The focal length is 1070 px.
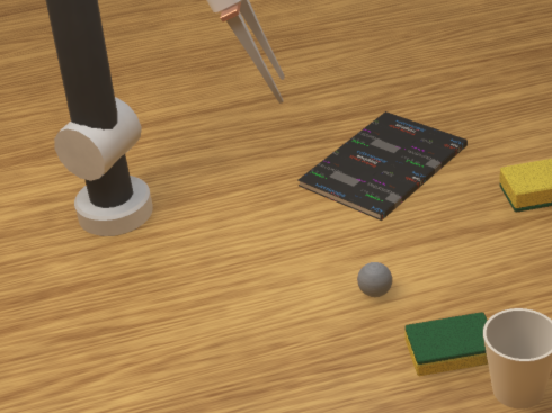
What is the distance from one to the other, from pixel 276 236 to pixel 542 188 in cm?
35.5

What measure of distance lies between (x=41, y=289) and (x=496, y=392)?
1.947 ft

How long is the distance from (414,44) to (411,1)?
0.160 metres

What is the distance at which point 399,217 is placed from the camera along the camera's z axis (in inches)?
56.52

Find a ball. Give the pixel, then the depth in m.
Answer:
(374,279), 1.288 m

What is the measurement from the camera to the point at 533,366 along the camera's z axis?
1100 millimetres

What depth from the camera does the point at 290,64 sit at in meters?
1.793

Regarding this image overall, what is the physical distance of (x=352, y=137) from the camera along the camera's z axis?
158.1cm

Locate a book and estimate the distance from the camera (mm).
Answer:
(382, 164), 1518 mm

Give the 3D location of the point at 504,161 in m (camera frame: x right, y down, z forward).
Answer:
(0.322, -0.064, 1.515)

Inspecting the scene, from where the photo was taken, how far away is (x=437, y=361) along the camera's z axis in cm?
119.4

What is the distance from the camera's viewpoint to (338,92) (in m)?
1.706

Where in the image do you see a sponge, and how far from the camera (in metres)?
[447, 343], 1.206 metres

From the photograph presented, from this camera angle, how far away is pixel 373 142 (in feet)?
5.137

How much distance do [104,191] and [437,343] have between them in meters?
0.504

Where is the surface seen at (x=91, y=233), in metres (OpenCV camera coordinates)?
(-0.251, 0.037, 1.465)

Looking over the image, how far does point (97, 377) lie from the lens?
125.1 cm
